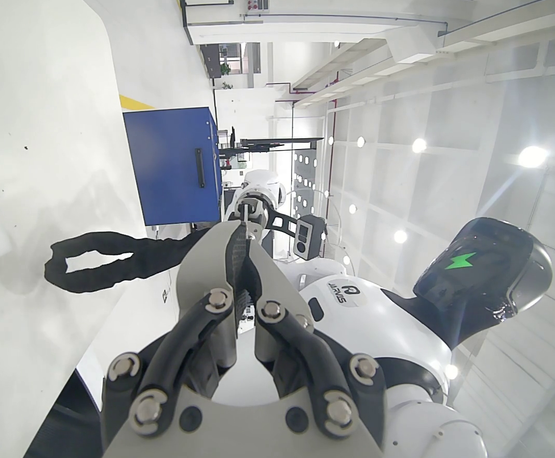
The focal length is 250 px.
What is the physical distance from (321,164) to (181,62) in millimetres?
4335

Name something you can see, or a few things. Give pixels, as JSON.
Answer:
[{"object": "key", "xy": [244, 223]}]

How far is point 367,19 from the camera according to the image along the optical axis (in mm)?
4232

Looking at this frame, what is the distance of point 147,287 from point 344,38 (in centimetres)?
521.5

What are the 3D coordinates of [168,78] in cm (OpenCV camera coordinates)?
(-147.4, -206.3, 329.3)

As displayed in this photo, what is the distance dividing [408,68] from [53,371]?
20.947 feet

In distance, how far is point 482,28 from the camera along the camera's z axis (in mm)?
3662

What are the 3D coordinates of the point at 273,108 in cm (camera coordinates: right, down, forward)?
(-11.9, -328.4, 696.1)

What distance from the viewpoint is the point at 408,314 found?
1.566ft

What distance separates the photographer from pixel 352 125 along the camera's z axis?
6.610 metres

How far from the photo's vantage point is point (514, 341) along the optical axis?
328.7 cm

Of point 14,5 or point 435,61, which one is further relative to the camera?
point 435,61

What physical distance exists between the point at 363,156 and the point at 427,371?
6403 millimetres

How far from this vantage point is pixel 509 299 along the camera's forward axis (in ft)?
1.523

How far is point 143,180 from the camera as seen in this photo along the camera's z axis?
860 mm

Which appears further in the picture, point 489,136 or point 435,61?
point 435,61

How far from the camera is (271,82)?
677.6cm

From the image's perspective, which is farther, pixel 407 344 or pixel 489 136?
pixel 489 136
